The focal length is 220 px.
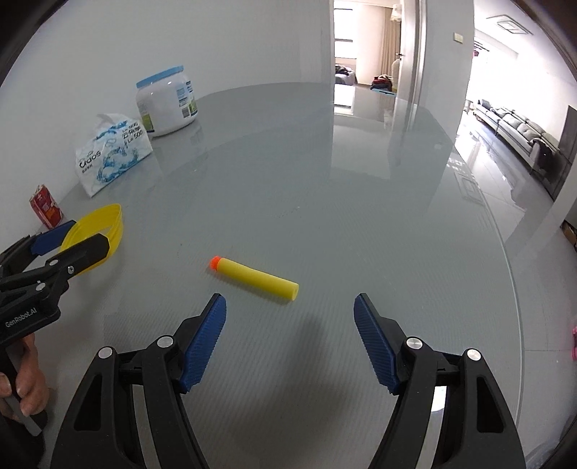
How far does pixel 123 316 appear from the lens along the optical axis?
0.144m

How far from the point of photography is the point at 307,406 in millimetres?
107

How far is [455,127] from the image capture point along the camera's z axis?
133.7 centimetres

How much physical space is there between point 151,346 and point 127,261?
164 mm

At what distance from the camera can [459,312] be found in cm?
13.4

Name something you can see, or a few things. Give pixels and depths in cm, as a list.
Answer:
- tabletop (325, 202): 21.9 cm
- foam dart (256, 278): 15.3 cm

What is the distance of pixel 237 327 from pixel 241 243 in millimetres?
75

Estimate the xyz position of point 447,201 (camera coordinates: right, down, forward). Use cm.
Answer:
(19.3, -5.5, 21.8)

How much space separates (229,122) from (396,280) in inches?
17.30

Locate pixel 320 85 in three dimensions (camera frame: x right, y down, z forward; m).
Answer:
(0.112, -0.600, 0.663)

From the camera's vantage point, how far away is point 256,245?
0.187m

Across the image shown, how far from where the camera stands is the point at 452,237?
0.182 meters

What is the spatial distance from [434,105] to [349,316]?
81.08 inches

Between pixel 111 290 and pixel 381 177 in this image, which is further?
pixel 381 177

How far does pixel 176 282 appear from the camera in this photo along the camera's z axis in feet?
0.544

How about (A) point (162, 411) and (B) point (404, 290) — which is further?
(B) point (404, 290)

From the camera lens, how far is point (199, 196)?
23.8 cm
